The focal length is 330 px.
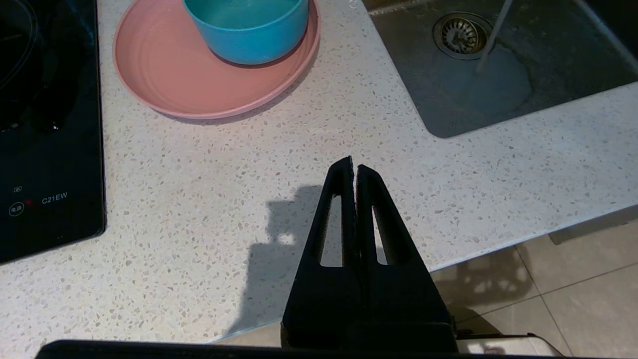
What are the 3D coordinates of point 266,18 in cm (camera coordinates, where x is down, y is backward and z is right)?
(-16.7, -32.9, -5.6)

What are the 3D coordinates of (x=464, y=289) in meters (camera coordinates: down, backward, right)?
(0.312, -0.963, 0.420)

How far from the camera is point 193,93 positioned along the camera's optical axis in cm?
31.2

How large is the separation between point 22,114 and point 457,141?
0.404 metres

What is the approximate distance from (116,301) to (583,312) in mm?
1135

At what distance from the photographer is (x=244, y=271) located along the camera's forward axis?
0.250 m

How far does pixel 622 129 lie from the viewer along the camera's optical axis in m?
0.287

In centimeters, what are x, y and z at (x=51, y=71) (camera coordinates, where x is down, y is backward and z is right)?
(-11.3, -32.7, -27.2)

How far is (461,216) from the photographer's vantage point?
10.25 inches

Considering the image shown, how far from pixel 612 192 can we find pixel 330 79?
255 mm

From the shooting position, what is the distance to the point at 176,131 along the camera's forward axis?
30.0 centimetres

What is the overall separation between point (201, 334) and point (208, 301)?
0.023 meters

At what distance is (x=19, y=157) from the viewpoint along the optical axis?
292mm

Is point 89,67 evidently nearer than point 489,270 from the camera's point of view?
Yes

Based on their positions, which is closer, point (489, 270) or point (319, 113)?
point (319, 113)

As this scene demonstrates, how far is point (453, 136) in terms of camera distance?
0.938 feet

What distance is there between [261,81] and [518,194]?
247mm

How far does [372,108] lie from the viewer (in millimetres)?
297

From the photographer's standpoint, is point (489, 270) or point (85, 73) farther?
point (489, 270)

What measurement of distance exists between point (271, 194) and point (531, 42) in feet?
0.962

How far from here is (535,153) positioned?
0.280 metres
